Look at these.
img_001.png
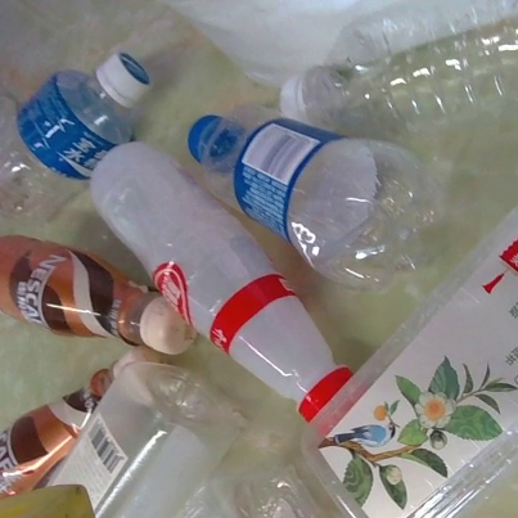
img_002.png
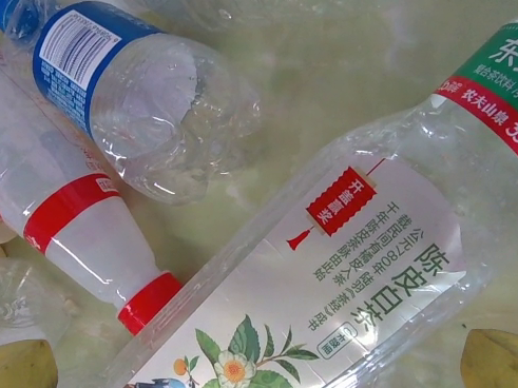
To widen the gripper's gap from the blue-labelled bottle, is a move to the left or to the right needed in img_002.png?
right

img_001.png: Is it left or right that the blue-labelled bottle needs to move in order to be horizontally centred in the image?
left

